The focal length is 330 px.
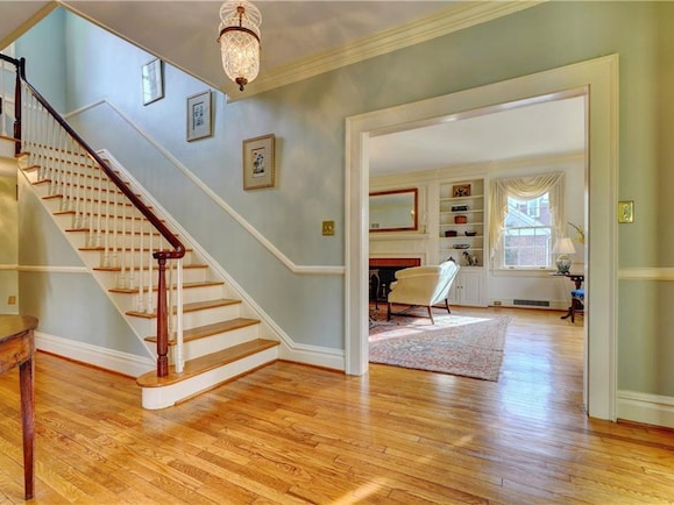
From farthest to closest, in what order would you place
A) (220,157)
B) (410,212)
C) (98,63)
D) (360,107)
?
(410,212) > (98,63) > (220,157) > (360,107)

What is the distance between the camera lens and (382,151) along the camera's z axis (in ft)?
16.9

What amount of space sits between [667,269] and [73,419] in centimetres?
344

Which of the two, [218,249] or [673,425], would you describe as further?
[218,249]

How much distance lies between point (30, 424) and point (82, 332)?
79.0 inches

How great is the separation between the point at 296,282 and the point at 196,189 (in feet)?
5.44

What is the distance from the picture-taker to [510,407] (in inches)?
80.3

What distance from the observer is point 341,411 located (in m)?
2.00

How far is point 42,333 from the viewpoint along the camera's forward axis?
3.31 metres

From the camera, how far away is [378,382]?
97.3 inches

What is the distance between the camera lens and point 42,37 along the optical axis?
16.5ft

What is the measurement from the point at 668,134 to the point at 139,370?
3763mm

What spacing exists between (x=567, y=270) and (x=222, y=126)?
5.19 metres

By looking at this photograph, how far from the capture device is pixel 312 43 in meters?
2.56

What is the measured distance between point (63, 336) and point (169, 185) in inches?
74.0

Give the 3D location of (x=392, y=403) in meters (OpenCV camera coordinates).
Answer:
(0.36, 0.98, 2.11)

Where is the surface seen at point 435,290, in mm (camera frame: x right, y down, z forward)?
(1301, 498, 4303)

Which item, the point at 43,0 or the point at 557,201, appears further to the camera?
the point at 557,201

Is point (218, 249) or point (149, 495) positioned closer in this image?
point (149, 495)

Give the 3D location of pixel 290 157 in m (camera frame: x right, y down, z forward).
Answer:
(-0.42, -0.86, 2.95)

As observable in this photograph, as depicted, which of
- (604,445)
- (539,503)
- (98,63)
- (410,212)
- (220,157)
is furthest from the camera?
(410,212)

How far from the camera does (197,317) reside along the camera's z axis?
2811 mm

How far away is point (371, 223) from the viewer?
6.86 m
